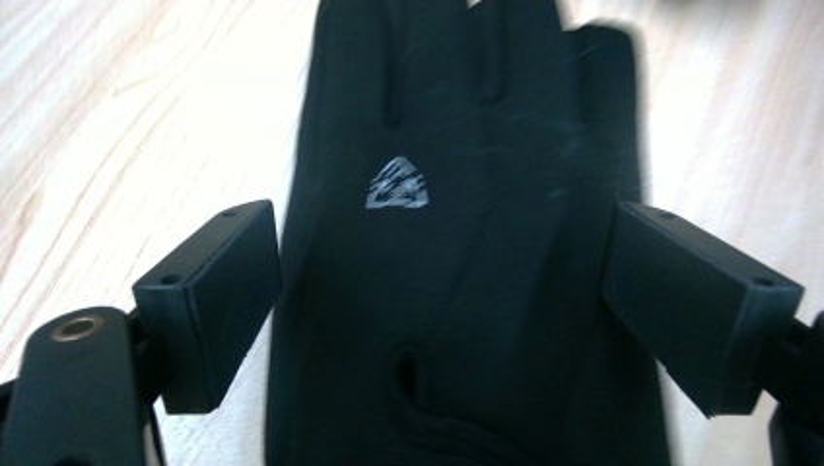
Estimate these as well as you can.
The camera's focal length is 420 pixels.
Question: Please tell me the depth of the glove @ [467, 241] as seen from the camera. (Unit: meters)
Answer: 0.130m.

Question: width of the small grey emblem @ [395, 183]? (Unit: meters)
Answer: 0.017m.

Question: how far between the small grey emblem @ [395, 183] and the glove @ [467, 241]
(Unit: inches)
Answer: 1.2in.

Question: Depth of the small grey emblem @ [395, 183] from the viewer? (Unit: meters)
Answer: 0.138m.

